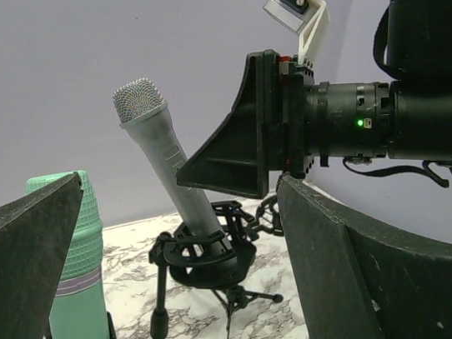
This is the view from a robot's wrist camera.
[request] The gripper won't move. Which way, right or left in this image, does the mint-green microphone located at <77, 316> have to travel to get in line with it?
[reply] Right
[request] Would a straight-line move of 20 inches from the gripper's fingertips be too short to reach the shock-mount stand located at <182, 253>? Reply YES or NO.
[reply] NO
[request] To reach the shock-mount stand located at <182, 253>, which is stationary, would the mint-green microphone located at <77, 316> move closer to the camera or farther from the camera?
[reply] Farther
